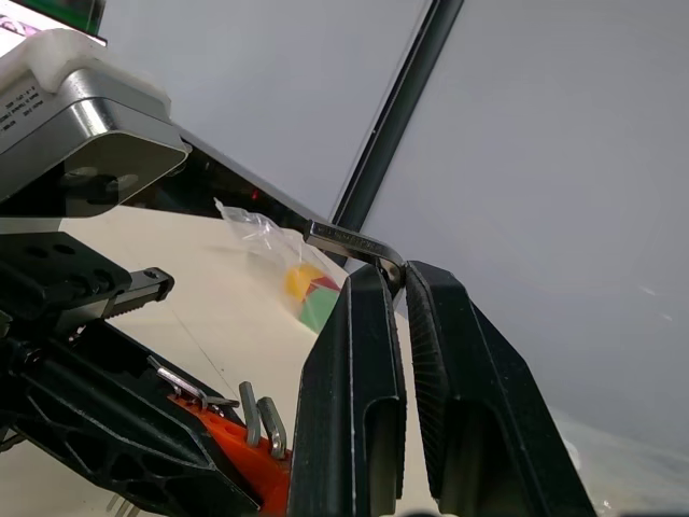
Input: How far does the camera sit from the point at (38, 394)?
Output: 9.7 cm
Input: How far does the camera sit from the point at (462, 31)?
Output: 77.8 cm
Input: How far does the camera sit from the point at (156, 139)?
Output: 10.5 cm
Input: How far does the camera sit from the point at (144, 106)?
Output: 10.5 cm
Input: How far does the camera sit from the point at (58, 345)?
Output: 10.6 cm
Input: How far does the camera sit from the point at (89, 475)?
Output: 9.8 cm
